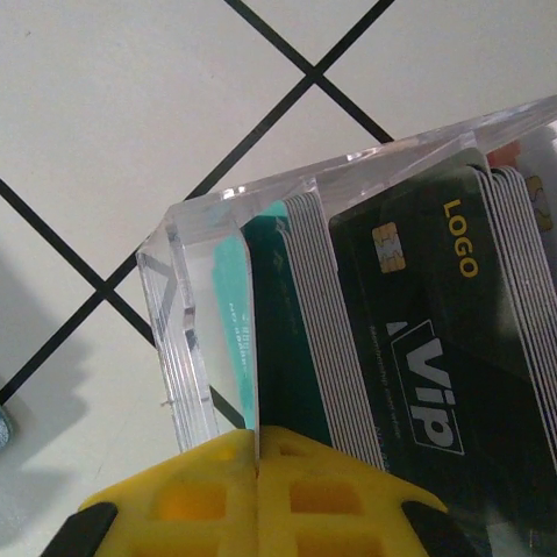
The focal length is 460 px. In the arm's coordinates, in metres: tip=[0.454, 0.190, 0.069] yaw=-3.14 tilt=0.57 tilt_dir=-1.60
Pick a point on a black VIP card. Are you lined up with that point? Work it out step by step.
Black VIP card: at (420, 349)
Spot straight below the gripper: (250, 410)
Error right in the image: about 0.038 m
Error up in the image: about 0.021 m
Image right, in the arm's axes = (cos(yaw), sin(yaw)) = (cos(-3.14), sin(-3.14)) = (-1.000, -0.002)
Image up, in the arm's axes = (-sin(yaw), cos(yaw)) = (0.002, -1.000)
Move = error right * image right + error up * image up = 0.038 * (-1.000, -0.002) + 0.021 * (0.002, -1.000) = (-0.038, -0.021) m
Target = tip + move = (0.454, 0.190) + (-0.038, -0.021) = (0.416, 0.169) m
Length of the move = sqrt((-0.038)^2 + (-0.021)^2) = 0.043 m
Lined up (within 0.02 m)? 0.043 >= 0.02, so no
